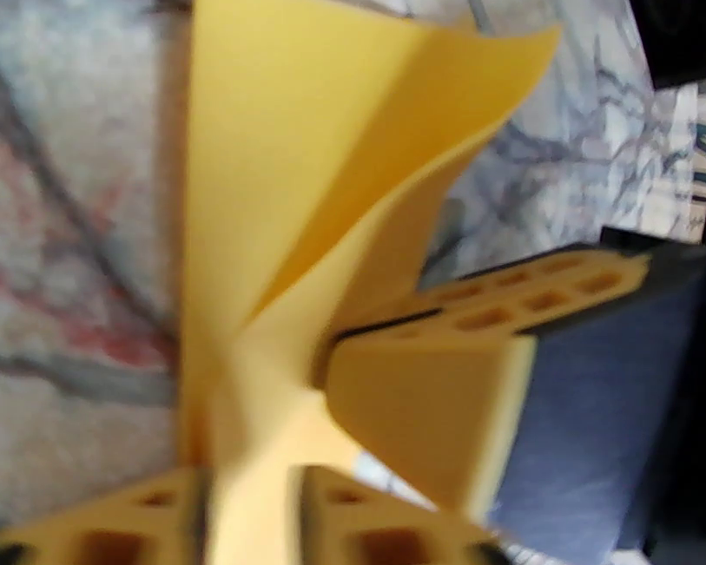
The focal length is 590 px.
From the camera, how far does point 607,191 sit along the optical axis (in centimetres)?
24.5

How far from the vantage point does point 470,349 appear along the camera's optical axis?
89mm

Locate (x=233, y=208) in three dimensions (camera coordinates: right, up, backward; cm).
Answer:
(-1.8, 1.1, -8.6)

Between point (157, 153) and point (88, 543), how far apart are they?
0.056 m

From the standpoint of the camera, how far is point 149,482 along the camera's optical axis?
0.081m

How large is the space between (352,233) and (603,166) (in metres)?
0.177

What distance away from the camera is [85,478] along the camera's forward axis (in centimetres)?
7.8

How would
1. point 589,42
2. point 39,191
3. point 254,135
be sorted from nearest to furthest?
point 39,191 → point 254,135 → point 589,42

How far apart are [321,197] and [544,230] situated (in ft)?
0.374

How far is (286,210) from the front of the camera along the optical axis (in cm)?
9.3

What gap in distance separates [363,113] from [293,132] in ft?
0.054

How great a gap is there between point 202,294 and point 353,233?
0.101ft

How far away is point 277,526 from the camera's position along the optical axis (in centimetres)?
11.5

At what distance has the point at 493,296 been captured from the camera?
0.109 metres

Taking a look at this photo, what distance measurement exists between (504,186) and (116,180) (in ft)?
0.372

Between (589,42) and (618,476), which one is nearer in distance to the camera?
(618,476)

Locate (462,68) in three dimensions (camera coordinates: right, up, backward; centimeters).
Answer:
(2.4, 4.4, -11.6)

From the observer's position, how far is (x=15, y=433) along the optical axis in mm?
68

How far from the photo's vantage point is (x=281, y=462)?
110 millimetres

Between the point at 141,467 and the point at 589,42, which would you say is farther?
the point at 589,42

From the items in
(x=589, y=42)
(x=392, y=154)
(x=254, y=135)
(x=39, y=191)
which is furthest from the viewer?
(x=589, y=42)

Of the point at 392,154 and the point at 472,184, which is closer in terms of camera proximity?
the point at 392,154

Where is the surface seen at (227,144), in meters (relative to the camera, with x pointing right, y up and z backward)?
(-0.018, 0.020, -0.082)
